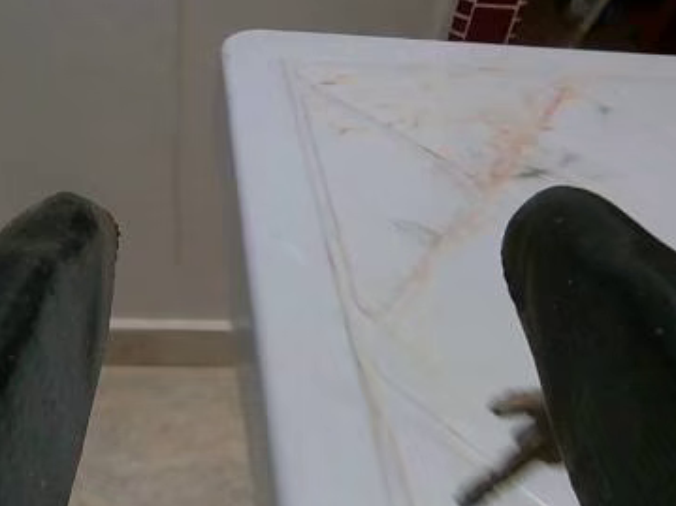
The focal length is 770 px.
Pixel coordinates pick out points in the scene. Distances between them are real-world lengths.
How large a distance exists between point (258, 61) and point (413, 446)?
207 millimetres

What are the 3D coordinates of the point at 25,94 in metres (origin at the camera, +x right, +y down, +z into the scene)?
(-0.340, -0.172, 0.783)

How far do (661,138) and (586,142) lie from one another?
4.1 cm

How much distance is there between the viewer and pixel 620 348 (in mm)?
77

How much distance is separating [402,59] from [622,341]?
0.310 meters

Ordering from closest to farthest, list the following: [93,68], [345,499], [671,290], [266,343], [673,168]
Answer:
[671,290]
[345,499]
[266,343]
[673,168]
[93,68]

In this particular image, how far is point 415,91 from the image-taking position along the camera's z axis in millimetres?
348

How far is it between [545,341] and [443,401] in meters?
0.123

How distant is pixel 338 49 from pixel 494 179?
0.111 meters

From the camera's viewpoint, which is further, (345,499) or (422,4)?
(422,4)

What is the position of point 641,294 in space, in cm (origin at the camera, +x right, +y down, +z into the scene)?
(2.9, 0.4, 7.6)

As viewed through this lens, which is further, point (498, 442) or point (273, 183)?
point (273, 183)

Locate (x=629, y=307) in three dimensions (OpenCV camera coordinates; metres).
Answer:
(0.028, 0.005, 0.076)

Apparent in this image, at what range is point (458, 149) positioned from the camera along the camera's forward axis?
31.8 centimetres

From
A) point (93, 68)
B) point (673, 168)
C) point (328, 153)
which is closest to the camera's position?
point (328, 153)

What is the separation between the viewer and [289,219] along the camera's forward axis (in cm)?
26.4

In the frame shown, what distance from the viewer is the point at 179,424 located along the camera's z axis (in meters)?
1.013

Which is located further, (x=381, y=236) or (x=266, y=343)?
(x=381, y=236)

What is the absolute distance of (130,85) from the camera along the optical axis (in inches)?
31.41

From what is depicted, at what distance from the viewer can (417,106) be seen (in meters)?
0.338

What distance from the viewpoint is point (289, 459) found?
0.629ft

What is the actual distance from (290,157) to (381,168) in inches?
1.41

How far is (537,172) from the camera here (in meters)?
0.315
